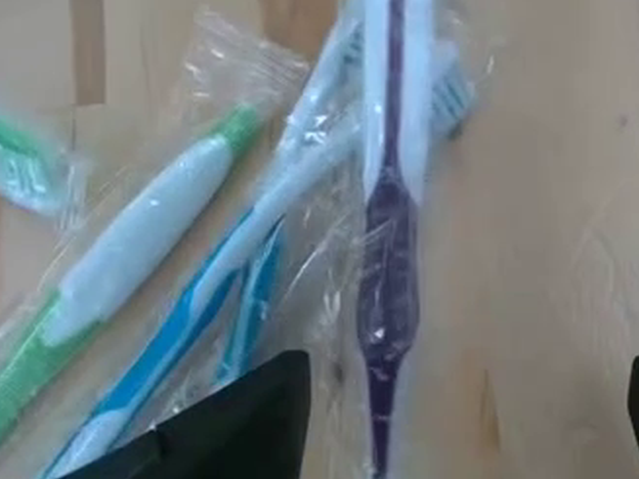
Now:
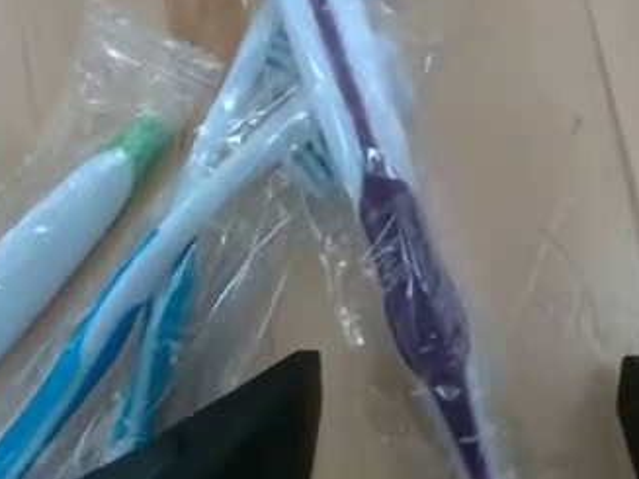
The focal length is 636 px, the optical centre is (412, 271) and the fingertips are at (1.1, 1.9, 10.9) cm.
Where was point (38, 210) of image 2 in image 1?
[152, 186]
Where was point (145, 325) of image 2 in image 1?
[243, 286]
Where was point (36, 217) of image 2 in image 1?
[150, 192]
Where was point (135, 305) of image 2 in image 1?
[234, 270]
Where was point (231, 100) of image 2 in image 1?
[316, 94]
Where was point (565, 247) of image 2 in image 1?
[605, 236]
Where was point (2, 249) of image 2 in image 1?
[124, 217]
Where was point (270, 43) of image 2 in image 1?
[351, 44]
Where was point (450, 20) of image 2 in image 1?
[511, 27]
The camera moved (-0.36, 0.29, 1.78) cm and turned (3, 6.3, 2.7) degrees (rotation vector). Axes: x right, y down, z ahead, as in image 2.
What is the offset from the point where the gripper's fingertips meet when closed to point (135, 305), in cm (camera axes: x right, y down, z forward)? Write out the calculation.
In image 1: (234, 270)
Lens distortion: small
Without the rotation = (234, 270) rotated by (-3, -6.3, -2.7) degrees = (156, 314)
Shift in x = 156 − 135 = 21 px
Pixels from centre = 156 − 412 = -256 px
Depth = (focal length × move right − pixels from centre × move ahead) ÷ shift = (636 × (-0.36) − (-256) × 1.78) ÷ 21 = (-228.96 − (-455.68)) ÷ 21 = 226.72 ÷ 21 = 10.8 cm
Right of the camera = (x − centre x) × depth ÷ focal length = (135 − 412) × 10.8 ÷ 636 = -4.7 cm
Down from the camera = (y − centre y) × depth ÷ focal length = (305 − 271) × 10.8 ÷ 636 = 0.6 cm
From the fingertips = (right, down, depth) − fingertips = (-4.7, 0.6, 10.8) − (1.1, 1.9, 10.9) = (-5.8, -1.3, -0.1) cm
Is that point where the fingertips would close? no
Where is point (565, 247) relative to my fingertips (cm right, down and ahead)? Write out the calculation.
In image 1: (605, 236)
Lens distortion: small
Without the rotation = (605, 236) rotated by (-3, -6.3, -2.7) degrees = (530, 263)
Shift in x = 530 − 565 = -35 px
Pixels from centre = 530 − 412 = 118 px
Depth = (focal length × move right − pixels from centre × move ahead) ÷ shift = (636 × (-0.36) − 118 × 1.78) ÷ (-35) = (-228.96 − 210.04) ÷ (-35) = -439 ÷ (-35) = 12.5 cm
Right of the camera = (x − centre x) × depth ÷ focal length = (565 − 412) × 12.5 ÷ 636 = 3.0 cm
Down from the camera = (y − centre y) × depth ÷ focal length = (247 − 271) × 12.5 ÷ 636 = -0.5 cm
From the fingertips = (right, down, depth) − fingertips = (3.0, -0.5, 12.5) − (1.1, 1.9, 10.9) = (1.9, -2.4, 1.6) cm
Is that point where the fingertips would close? no
